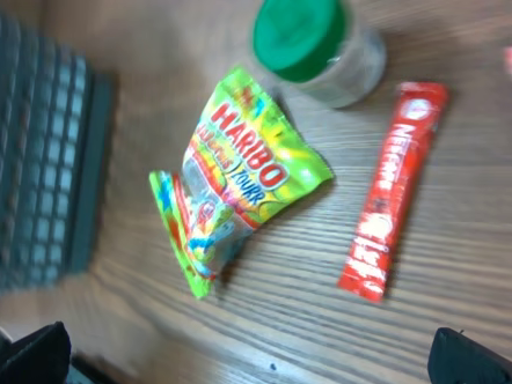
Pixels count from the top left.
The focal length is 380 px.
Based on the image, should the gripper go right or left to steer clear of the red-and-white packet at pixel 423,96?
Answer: left
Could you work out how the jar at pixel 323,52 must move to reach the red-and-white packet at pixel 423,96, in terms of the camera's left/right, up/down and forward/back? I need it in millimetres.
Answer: right 72, down 22 and forward 19
